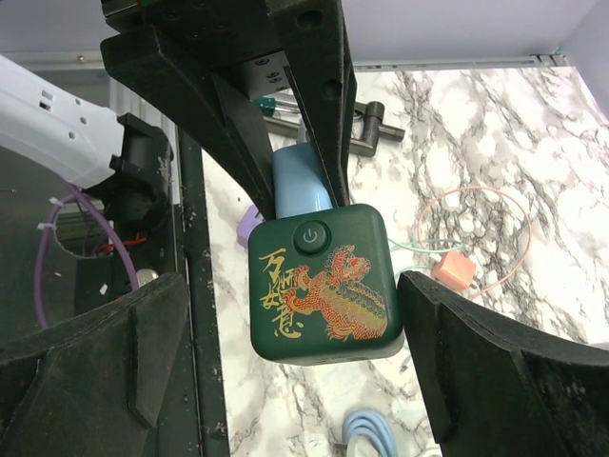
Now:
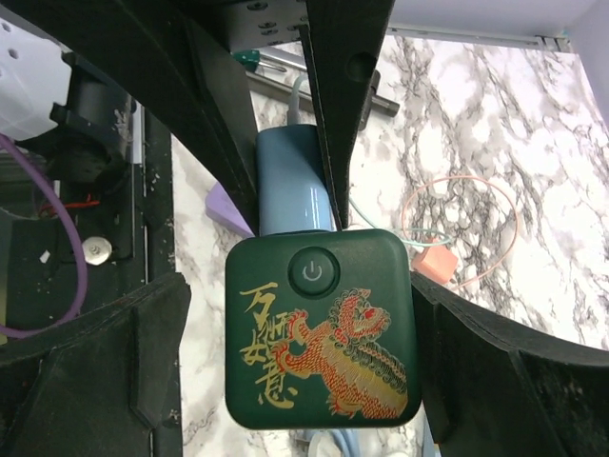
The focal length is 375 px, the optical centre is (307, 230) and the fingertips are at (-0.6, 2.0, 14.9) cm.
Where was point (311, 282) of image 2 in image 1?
[310, 243]
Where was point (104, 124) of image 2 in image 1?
[150, 169]
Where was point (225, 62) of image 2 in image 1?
[244, 105]
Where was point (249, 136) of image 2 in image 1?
[266, 156]
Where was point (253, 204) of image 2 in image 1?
[271, 205]
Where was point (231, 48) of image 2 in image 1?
[250, 95]
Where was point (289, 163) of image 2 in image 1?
[296, 170]
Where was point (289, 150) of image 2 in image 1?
[296, 162]
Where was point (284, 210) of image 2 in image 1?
[294, 203]
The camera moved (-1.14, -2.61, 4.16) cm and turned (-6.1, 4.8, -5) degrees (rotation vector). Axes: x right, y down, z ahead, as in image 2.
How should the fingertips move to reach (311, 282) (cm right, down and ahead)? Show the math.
Same point in image 1: (310, 243)
Lens distortion: small
With the camera's turn undone = (310, 243) rotated by (6.1, -4.8, 5) degrees = (279, 202)
Shift in y = 202 - 282 = -80 px
Pixels from centre = 202 - 230 = -28 px
Depth = (focal length * move down - pixels from centre * move ahead) / shift = (375 * (-2.61) - (-28) * 4.16) / (-80) = (-978.75 - (-116.48)) / (-80) = -862.27 / (-80) = 10.8 cm
Right of the camera = (x - centre x) * depth / focal length = (311 - 307) * 10.8 / 375 = 0.1 cm
Down from the camera = (y - centre y) * depth / focal length = (282 - 230) * 10.8 / 375 = 1.5 cm
From the fingertips = (right, down, depth) - fingertips = (0.1, 1.5, 10.8) - (-0.6, 2.0, 14.9) = (0.7, -0.5, -4.1) cm
Would the fingertips close on that exact spot? no
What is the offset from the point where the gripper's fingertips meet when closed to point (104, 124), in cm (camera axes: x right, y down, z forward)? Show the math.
Same point in image 1: (150, 169)
Lens distortion: small
With the camera's turn undone = (150, 169) rotated by (6.1, -4.8, 5) degrees = (115, 108)
Shift in y = 108 - 124 = -16 px
Pixels from centre = 108 - 230 = -122 px
Depth = (focal length * move down - pixels from centre * move ahead) / shift = (375 * (-2.61) - (-122) * 4.16) / (-16) = (-978.75 - (-507.52)) / (-16) = -471.23 / (-16) = 29.5 cm
Right of the camera: about -16.2 cm
Down from the camera: about -8.4 cm
From the fingertips = (right, down, depth) - fingertips = (-16.2, -8.4, 29.5) - (-0.6, 2.0, 14.9) = (-15.6, -10.4, 14.6) cm
Would the fingertips close on that exact spot? no
